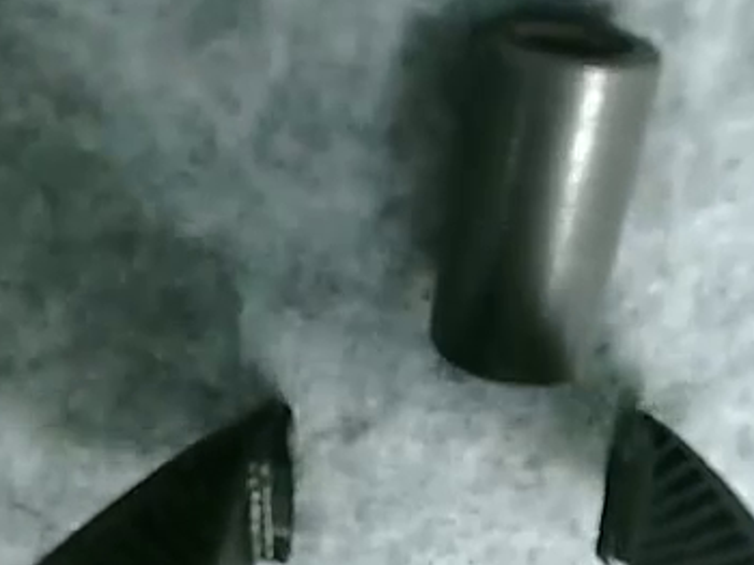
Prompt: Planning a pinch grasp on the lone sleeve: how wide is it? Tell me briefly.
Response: Approximately 1.9 cm.

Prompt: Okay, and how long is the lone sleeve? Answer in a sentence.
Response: My estimate is 4.0 cm.

